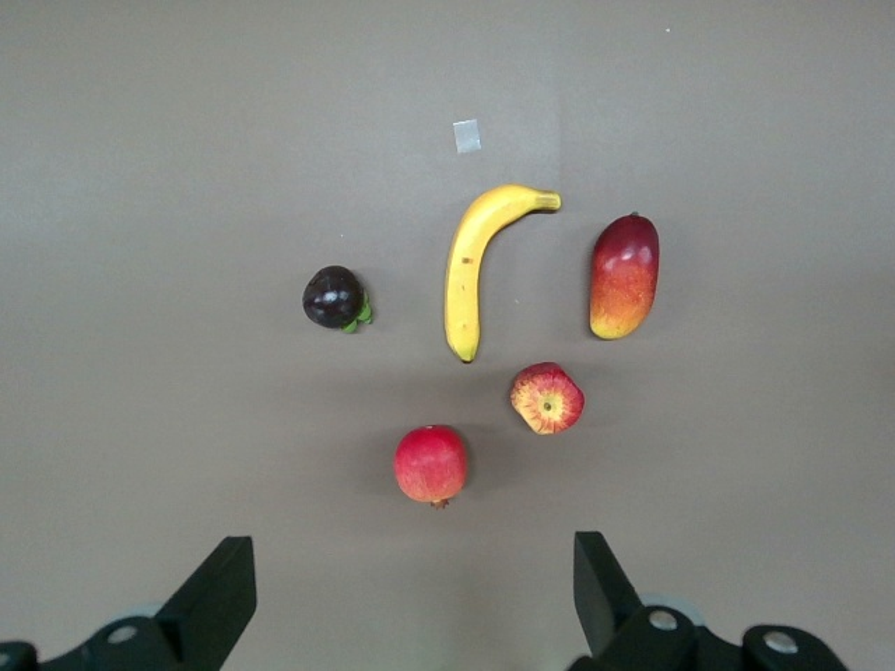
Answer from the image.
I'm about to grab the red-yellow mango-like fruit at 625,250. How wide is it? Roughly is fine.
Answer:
60 mm
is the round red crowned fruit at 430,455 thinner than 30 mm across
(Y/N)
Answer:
N
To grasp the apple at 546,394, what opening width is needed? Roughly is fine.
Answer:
70 mm
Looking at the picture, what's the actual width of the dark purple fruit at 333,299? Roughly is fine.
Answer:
59 mm
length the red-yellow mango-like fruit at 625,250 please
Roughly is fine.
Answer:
116 mm
